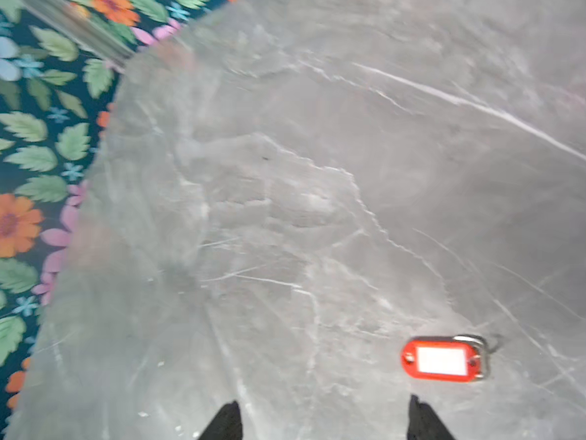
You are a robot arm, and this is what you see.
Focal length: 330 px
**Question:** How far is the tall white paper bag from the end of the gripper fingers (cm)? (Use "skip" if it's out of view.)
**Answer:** skip

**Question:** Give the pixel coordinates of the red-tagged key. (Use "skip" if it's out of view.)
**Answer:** <441, 359>

